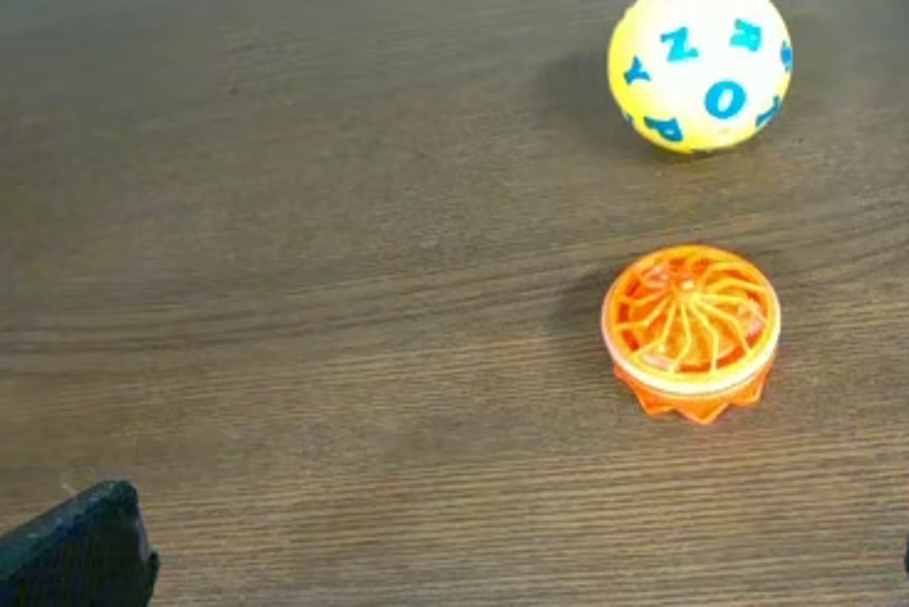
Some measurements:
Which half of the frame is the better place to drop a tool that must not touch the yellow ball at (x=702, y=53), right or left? Left
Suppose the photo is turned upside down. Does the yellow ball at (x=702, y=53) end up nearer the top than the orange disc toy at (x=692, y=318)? No
